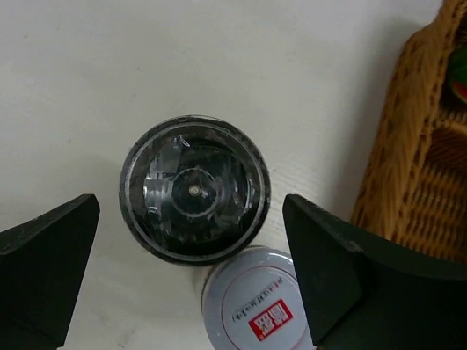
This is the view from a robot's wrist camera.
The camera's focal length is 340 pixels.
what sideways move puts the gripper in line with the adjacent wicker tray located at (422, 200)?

right 18 centimeters

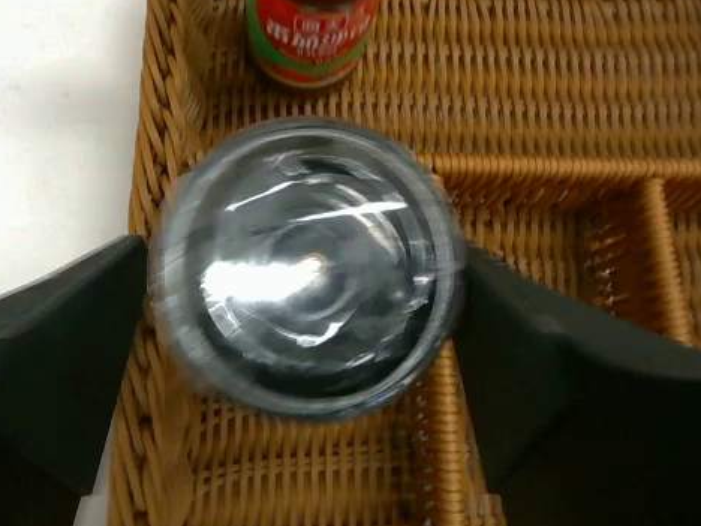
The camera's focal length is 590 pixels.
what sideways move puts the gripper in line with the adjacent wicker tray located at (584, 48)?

right 14 centimeters

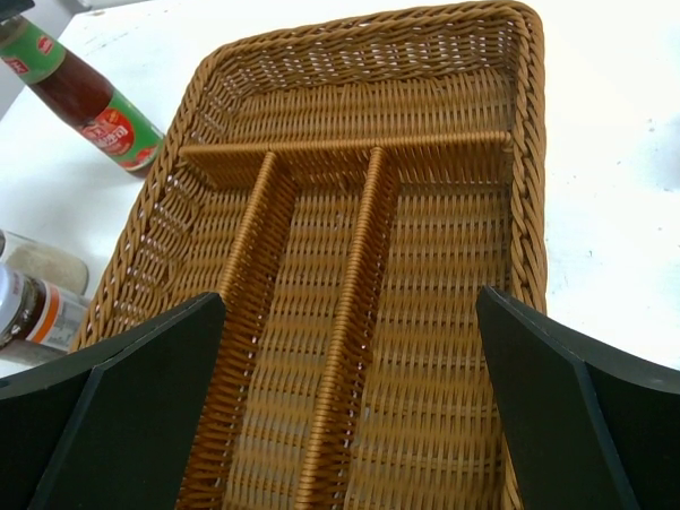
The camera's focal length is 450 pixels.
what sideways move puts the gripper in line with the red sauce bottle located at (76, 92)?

left 23 centimeters

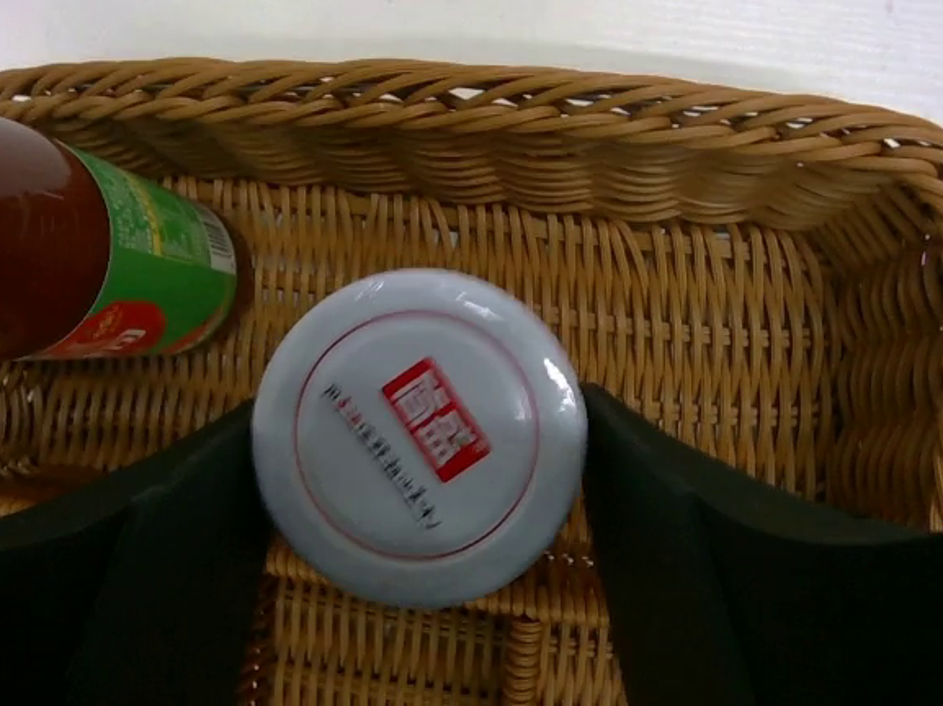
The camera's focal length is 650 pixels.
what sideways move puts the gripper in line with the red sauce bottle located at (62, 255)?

left 7 centimeters

